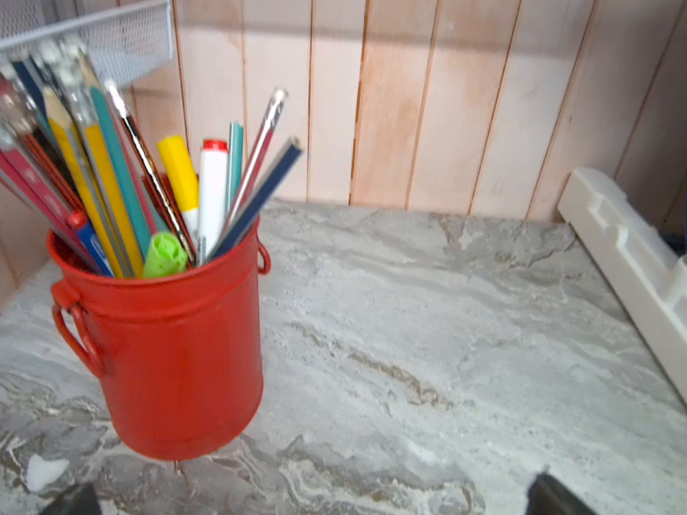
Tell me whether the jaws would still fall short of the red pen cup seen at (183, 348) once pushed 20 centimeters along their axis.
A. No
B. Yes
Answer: A
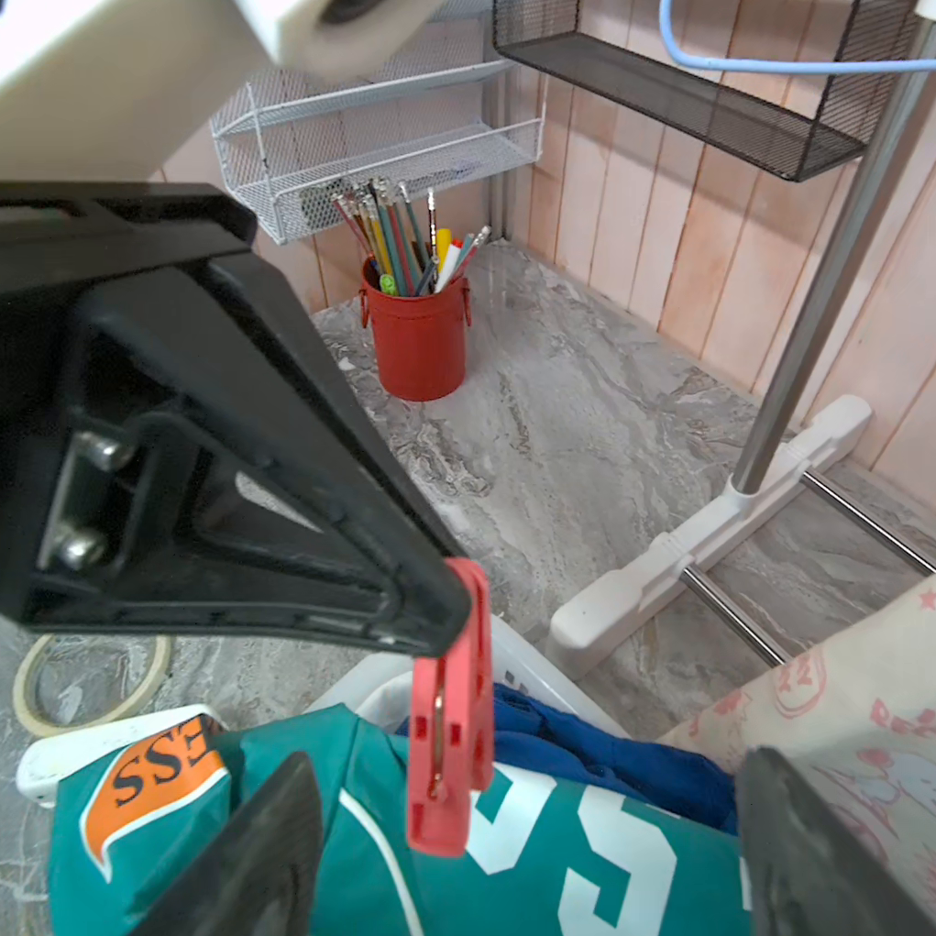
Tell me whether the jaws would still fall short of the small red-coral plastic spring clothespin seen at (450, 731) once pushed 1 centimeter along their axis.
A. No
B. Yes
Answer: B
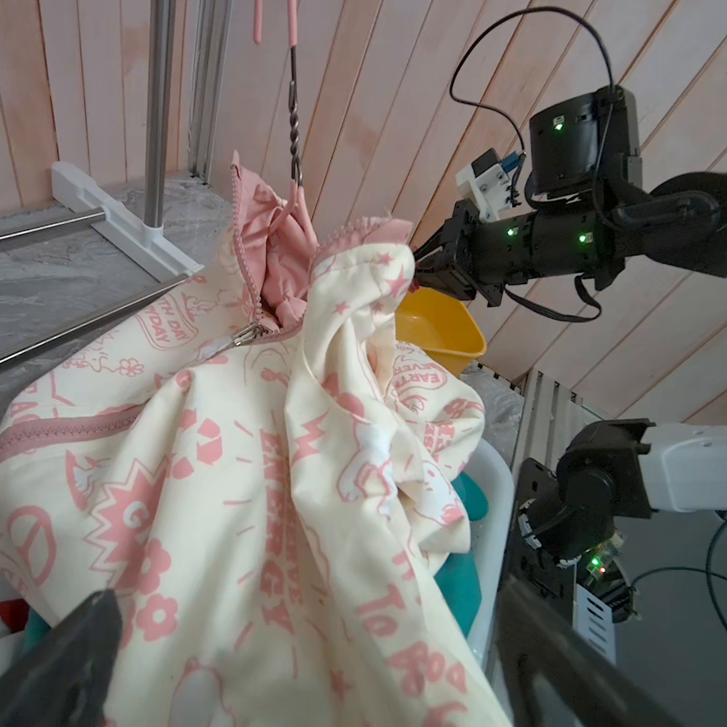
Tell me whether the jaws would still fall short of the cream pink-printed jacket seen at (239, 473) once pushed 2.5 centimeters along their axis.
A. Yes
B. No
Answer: A
